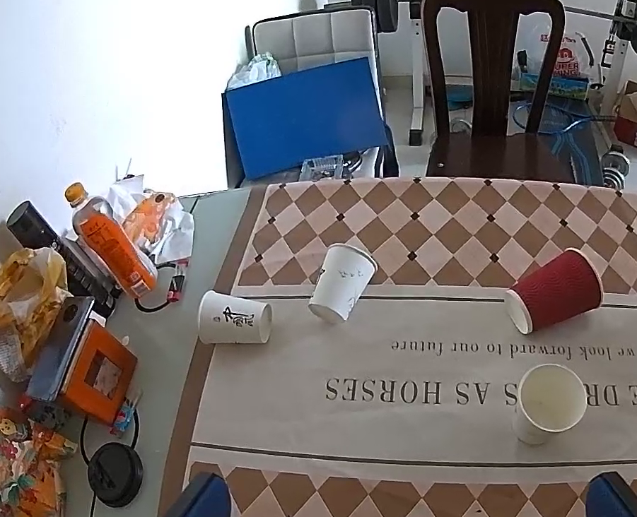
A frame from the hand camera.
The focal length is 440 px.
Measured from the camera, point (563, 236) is 0.593 meters away.
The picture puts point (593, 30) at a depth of 1.742 meters.
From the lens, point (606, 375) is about 0.439 meters away.
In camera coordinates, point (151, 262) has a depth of 0.709 meters.
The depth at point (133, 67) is 0.803 meters.
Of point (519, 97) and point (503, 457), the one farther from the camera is point (519, 97).
